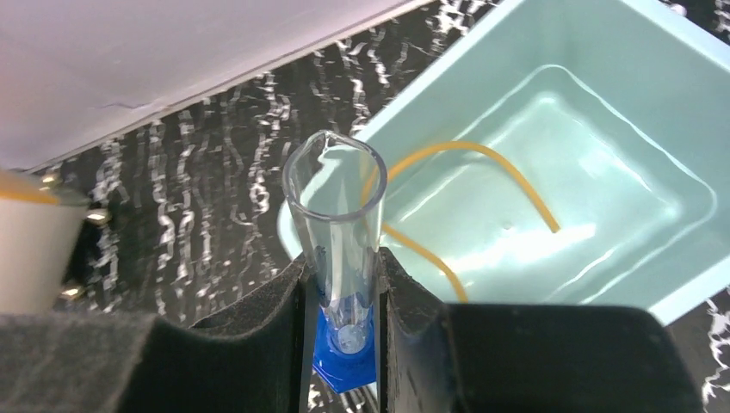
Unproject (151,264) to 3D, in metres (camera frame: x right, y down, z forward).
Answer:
(-0.315, 0.080, 0.546)

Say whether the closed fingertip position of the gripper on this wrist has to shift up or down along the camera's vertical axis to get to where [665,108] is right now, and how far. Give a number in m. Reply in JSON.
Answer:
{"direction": "up", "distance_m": 0.091}

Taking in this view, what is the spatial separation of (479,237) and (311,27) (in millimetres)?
344

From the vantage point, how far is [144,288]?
0.544m

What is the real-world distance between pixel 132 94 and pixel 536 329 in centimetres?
68.6

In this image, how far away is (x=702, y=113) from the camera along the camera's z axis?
244 mm

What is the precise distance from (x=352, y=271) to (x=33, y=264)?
583 mm

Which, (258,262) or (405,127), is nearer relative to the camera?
(405,127)

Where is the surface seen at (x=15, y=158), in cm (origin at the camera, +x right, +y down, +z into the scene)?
(-65.7, -9.7, 69.4)

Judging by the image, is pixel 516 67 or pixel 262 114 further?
pixel 262 114

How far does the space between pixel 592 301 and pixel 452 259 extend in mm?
127

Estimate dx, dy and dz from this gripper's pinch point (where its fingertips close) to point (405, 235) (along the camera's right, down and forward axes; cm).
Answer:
(5.0, 0.9, 25.4)

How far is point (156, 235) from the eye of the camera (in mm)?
552

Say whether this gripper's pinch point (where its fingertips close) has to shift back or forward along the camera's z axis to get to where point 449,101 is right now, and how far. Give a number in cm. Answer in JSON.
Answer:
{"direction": "forward", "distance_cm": 16.5}

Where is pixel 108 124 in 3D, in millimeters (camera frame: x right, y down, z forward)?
(-433, -145, 623)

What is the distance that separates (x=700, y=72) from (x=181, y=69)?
575mm

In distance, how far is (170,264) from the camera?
531 mm

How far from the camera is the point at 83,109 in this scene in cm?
59.1

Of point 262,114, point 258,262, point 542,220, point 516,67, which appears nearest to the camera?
point 516,67

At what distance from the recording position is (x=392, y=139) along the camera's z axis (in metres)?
0.308

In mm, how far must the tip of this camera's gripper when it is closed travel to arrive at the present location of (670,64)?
245

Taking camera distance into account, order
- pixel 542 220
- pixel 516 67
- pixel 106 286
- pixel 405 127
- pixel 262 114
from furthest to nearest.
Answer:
pixel 106 286, pixel 262 114, pixel 542 220, pixel 516 67, pixel 405 127

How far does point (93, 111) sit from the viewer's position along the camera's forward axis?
59.9cm

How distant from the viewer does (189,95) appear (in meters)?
0.570

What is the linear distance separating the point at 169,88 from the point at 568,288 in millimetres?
596

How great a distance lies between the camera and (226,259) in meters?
0.495

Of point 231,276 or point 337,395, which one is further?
point 231,276
